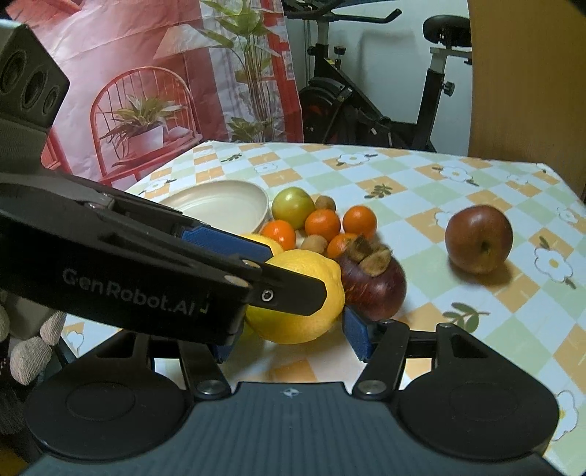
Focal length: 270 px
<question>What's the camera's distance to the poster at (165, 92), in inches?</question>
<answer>Approx. 33.0 inches</answer>
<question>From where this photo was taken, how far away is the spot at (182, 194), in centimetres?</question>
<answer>Approx. 38.9 centimetres</answer>
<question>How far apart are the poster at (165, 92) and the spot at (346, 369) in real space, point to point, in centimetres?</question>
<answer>Approx. 106.6 centimetres</answer>
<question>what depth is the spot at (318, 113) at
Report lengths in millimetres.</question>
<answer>Approx. 1249 millimetres</answer>
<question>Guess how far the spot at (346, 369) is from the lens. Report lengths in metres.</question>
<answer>Approx. 0.172 metres</answer>
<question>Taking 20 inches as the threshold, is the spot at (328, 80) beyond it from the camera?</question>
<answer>Yes</answer>
